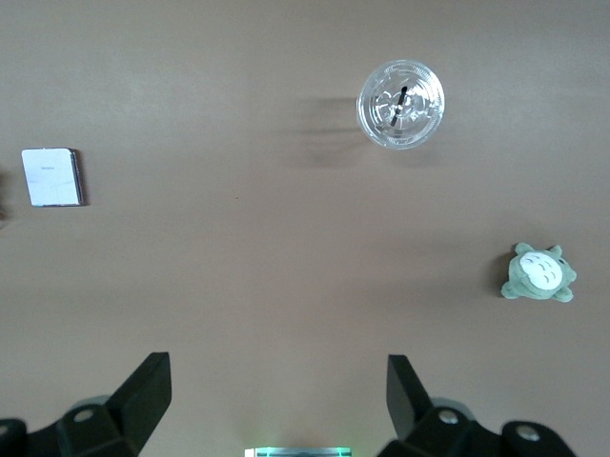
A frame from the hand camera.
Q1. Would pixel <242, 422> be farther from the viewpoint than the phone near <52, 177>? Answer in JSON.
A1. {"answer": true}

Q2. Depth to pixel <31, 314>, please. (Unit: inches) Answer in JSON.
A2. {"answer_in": 24.0}

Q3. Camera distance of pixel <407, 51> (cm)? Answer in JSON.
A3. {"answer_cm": 53.6}

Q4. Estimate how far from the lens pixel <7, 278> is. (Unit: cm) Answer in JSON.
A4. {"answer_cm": 59.5}

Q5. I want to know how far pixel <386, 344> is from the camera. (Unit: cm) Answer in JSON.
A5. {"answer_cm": 63.2}

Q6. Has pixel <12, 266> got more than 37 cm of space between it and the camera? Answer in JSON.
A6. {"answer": true}

